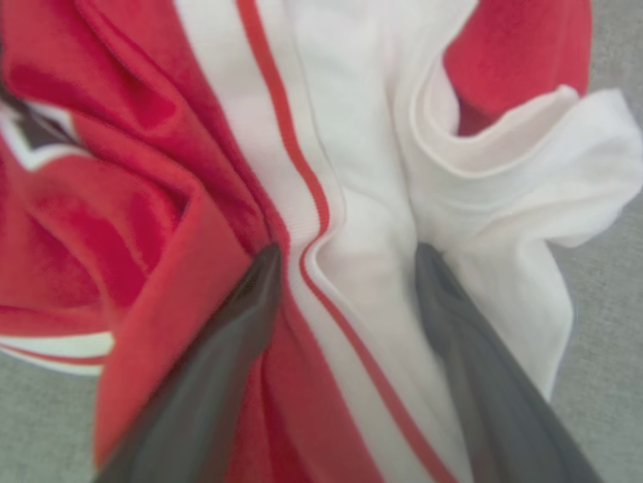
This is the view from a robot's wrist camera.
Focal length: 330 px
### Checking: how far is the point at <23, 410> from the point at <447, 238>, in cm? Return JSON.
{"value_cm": 13.9}

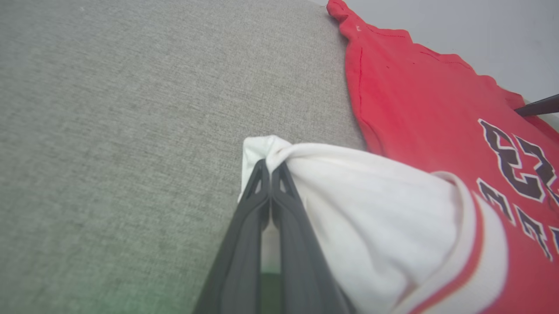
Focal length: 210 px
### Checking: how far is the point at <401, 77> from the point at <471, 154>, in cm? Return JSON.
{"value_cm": 9.0}

